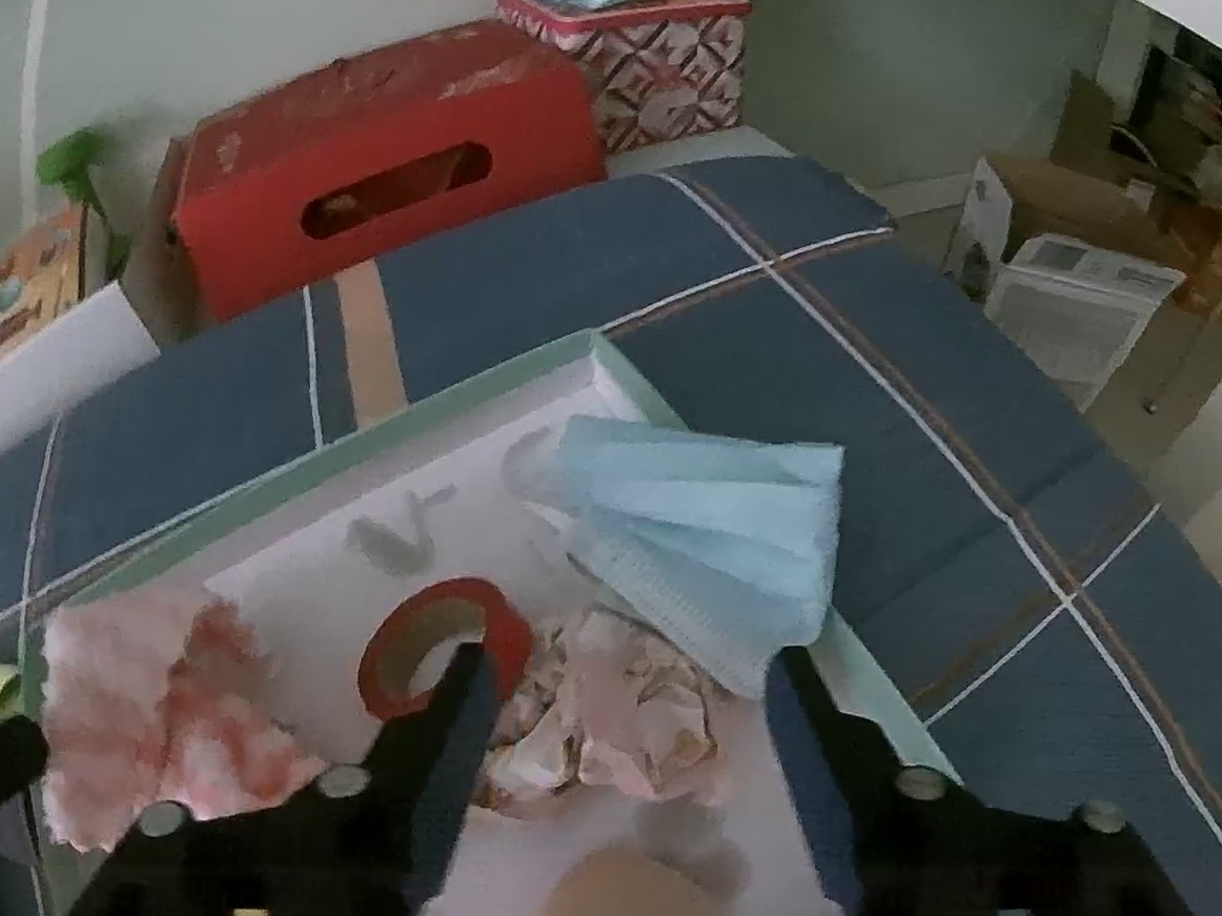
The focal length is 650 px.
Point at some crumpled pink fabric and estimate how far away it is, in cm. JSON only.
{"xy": [635, 716], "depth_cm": 16.7}
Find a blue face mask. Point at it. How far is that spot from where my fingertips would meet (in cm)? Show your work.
Where the fingertips would meet: pixel (629, 668), depth ≈ 12.9 cm
Blue face mask: pixel (709, 537), depth ≈ 18.5 cm
Ahead = object depth − fingertip depth = 18.5 − 12.9 = 5.6 cm
Right of the fingertips ≈ 2.3 cm
Down from the fingertips ≈ -2.3 cm
Straight-line distance = √(ahead² + right² + down²) = √(5.6² + 2.3² + (-2.3)²) = 6.5 cm
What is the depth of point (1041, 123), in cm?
104.3
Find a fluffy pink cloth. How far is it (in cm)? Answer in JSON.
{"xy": [141, 695], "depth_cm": 13.1}
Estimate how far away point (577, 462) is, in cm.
20.3
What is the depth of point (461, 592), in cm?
20.0
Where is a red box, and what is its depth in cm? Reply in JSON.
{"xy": [383, 159], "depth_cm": 40.5}
